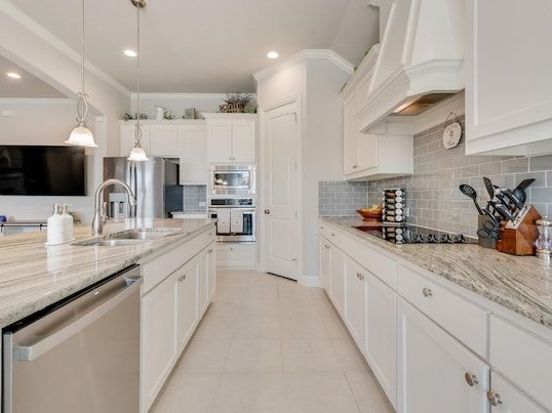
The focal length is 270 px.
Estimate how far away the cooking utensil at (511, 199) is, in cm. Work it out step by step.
Edges: (501, 189), (522, 208)
Real size parallel to the image plane: about 12.7 cm
Apparent size = sqrt((522 - 501)^2 + (208 - 189)^2) = 28 px
Depth = focal length * real size / apparent size = 270 * 12.7 / 28 = 122.5 cm
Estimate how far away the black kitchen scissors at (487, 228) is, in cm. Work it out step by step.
Edges: (477, 231), (500, 231)
Real size parallel to the image plane: about 11.1 cm
Apparent size = 500 - 477 = 23 px
Depth = focal length * real size / apparent size = 270 * 11.1 / 23 = 130.3 cm
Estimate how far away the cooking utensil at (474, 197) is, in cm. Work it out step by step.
Edges: (460, 184), (485, 213)
Real size parallel to the image plane: about 20.1 cm
Apparent size = sqrt((485 - 460)^2 + (213 - 184)^2) = 38 px
Depth = focal length * real size / apparent size = 270 * 20.1 / 38 = 142.8 cm
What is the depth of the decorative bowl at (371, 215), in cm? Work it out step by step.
Edges: (356, 212), (382, 214)
Real size parallel to the image plane: about 27.0 cm
Apparent size = sqrt((382 - 356)^2 + (214 - 212)^2) = 26 px
Depth = focal length * real size / apparent size = 270 * 27.0 / 26 = 280.4 cm
